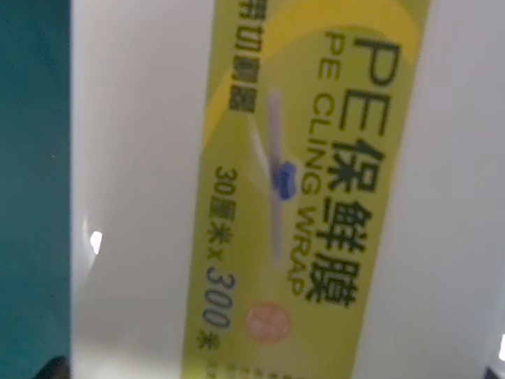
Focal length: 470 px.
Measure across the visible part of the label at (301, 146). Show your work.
Actual size ≈ 2.9 cm
Endpoints: (202, 137), (397, 155)
Size in pixels = √((397 - 202)² + (155 - 137)²) = 196 px
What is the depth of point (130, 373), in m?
0.08
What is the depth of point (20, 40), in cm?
16.3
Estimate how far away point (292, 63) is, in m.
0.07
